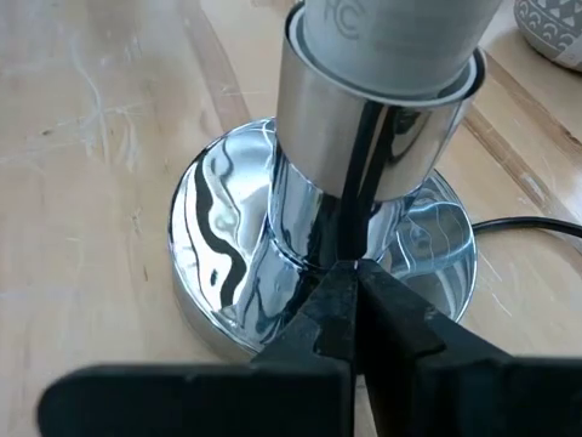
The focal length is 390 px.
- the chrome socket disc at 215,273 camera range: 0.141m
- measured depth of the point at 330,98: 0.092m
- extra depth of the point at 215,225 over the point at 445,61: 0.064m
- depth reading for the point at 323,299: 0.081m
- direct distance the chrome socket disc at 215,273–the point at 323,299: 0.069m
